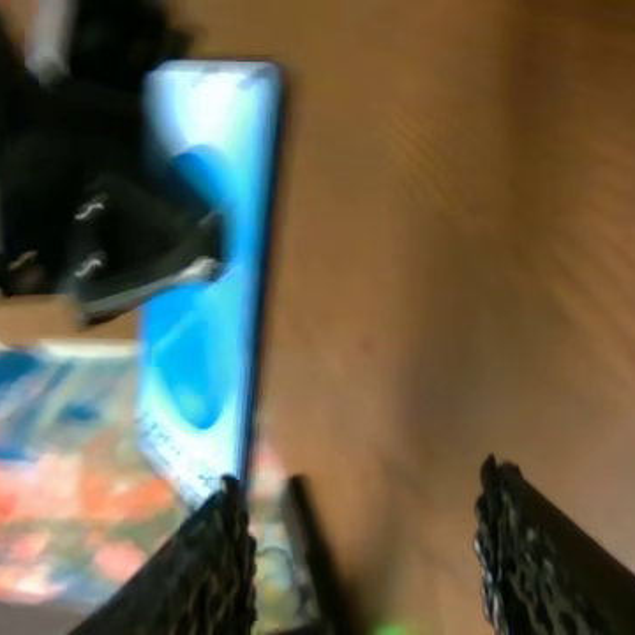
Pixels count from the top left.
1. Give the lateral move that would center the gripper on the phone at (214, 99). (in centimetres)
left by 4.1
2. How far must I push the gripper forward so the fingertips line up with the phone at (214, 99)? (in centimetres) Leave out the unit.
11.6
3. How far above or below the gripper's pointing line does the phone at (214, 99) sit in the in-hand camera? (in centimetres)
up by 5.8
